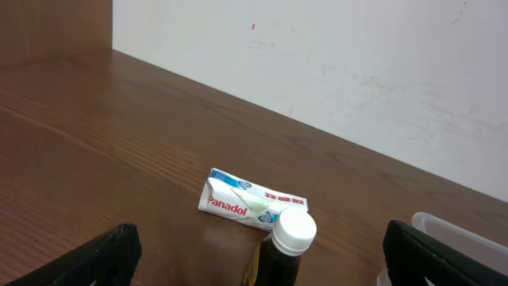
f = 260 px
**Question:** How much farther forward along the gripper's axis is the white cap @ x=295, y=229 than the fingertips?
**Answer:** 6.8cm.

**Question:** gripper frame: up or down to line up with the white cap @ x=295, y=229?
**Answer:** Down.

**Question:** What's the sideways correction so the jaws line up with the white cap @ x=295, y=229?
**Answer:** Right by 2.9cm.

